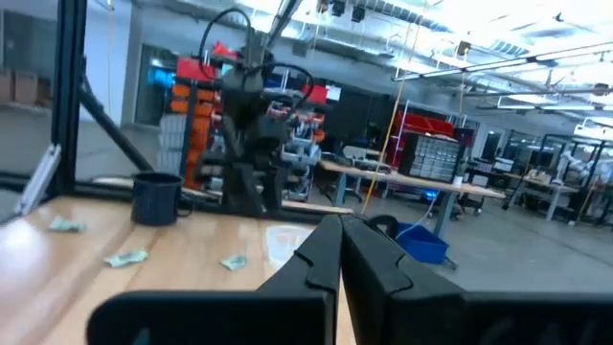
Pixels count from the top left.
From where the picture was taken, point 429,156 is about 105.7 in away.
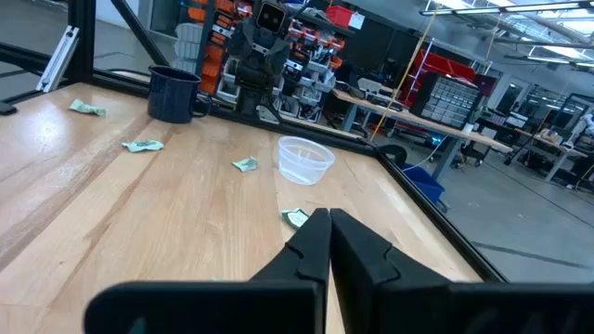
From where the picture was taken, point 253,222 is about 15.1 in away.
